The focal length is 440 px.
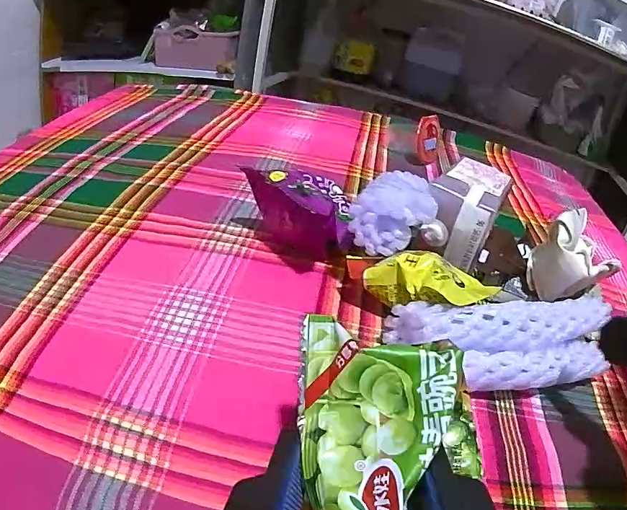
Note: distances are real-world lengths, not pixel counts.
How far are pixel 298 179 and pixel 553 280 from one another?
13.9 cm

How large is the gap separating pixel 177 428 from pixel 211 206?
0.160 metres

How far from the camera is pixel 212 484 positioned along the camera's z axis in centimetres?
12.4

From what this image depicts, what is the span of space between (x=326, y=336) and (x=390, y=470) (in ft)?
0.129

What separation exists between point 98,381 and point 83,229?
0.119 m

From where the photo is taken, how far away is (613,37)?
75.6 centimetres

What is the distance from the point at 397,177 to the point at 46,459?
8.13 inches

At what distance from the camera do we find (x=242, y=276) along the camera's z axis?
8.54 inches

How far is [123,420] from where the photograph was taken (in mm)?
138

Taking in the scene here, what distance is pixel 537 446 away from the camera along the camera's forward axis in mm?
149

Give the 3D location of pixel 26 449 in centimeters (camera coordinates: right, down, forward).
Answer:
(-10.3, 6.1, 12.0)

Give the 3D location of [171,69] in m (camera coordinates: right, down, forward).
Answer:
(-0.368, -0.483, 1.031)

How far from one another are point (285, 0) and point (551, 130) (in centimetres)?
81.1

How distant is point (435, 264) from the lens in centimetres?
18.8

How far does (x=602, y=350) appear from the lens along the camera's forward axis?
0.140m

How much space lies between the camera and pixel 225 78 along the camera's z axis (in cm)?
100.8

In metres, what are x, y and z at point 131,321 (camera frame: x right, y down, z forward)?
(-0.080, 0.026, 0.181)

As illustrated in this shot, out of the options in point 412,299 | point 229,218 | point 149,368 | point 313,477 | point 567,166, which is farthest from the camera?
point 567,166

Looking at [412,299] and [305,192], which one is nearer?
[412,299]

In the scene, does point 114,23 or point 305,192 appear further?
point 114,23

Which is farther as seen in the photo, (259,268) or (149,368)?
(259,268)

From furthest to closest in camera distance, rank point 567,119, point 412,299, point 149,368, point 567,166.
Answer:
point 567,166 → point 567,119 → point 412,299 → point 149,368

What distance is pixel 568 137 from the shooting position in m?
1.110
